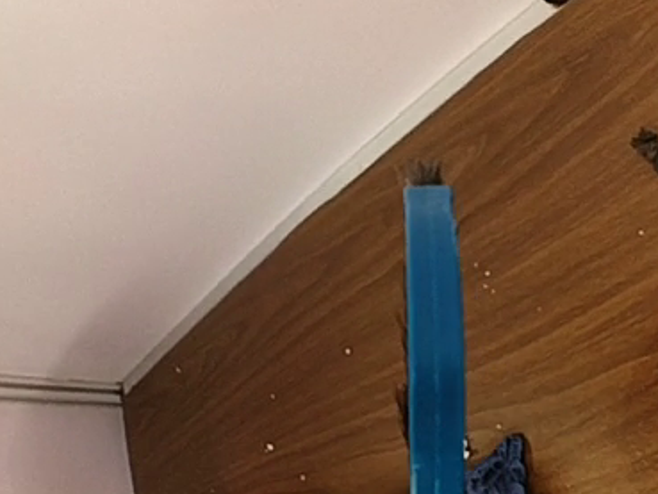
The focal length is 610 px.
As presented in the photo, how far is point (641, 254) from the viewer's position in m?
0.31

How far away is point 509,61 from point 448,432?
1.257ft

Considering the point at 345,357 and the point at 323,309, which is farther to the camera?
the point at 323,309

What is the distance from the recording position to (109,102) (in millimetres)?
432

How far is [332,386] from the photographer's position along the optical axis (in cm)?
48.9

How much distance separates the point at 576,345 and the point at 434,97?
0.23 metres

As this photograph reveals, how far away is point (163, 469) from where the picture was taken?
28.14 inches

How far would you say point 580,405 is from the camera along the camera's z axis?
12.59 inches

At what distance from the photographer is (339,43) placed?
42.7cm

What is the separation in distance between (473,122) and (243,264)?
304 millimetres

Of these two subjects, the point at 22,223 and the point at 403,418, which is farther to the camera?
the point at 22,223

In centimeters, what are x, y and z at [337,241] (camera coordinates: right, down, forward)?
(0.8, -0.4, 51.8)

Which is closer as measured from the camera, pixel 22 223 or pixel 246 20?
pixel 246 20

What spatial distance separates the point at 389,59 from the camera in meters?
0.45

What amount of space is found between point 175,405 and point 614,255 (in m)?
0.56

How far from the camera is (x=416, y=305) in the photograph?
8.8cm

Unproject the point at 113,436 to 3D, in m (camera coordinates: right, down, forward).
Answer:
(-0.338, 0.280, 0.861)

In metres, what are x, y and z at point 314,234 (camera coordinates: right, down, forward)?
(-0.013, -0.011, 0.545)

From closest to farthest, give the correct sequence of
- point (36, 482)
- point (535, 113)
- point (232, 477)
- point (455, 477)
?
1. point (455, 477)
2. point (535, 113)
3. point (232, 477)
4. point (36, 482)

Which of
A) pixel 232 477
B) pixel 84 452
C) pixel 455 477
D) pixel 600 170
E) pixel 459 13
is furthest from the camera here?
pixel 84 452

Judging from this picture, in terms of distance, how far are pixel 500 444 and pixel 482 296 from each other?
0.10m

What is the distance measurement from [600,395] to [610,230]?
0.10m

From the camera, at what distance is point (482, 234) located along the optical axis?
40.1 cm
